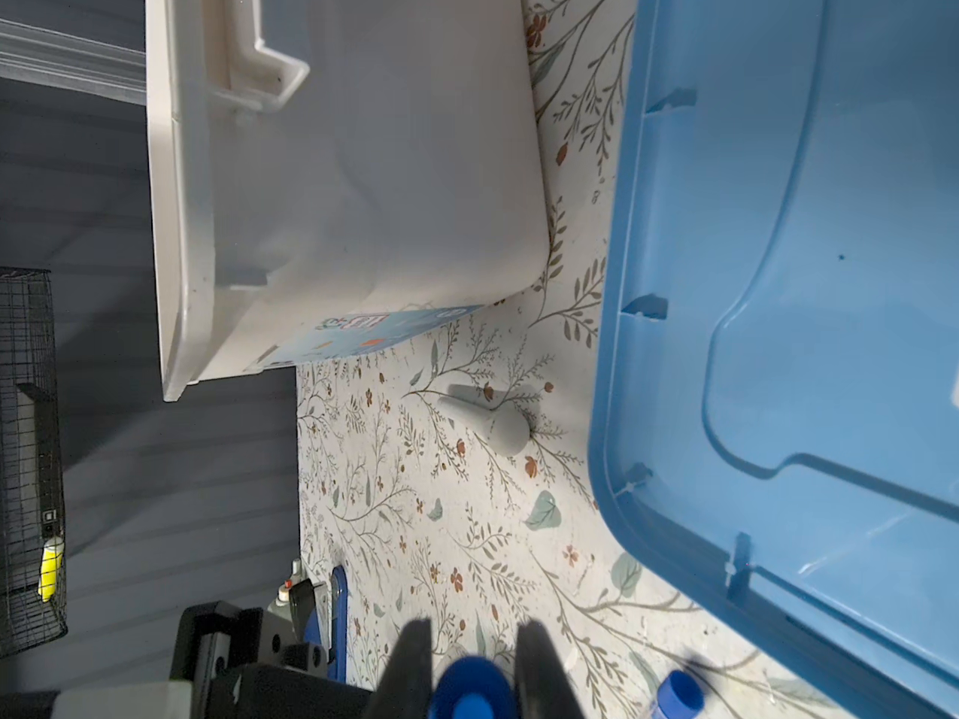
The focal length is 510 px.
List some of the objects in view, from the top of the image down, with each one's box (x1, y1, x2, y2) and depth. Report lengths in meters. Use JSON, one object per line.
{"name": "white plastic cylinder", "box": [438, 396, 531, 457], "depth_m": 0.281}
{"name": "yellow object", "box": [37, 537, 63, 602], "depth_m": 0.530}

